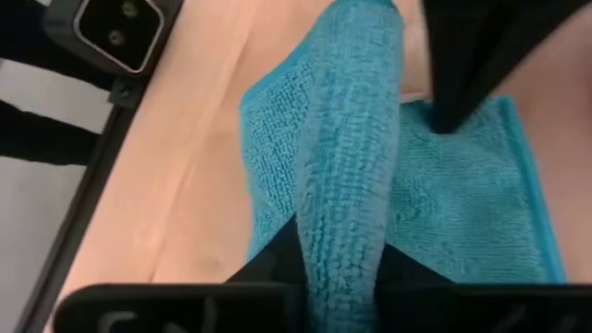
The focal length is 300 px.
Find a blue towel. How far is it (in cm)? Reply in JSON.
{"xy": [379, 181], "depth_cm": 7.2}
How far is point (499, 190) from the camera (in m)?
0.119
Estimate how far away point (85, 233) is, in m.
0.181
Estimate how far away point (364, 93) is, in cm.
7.5
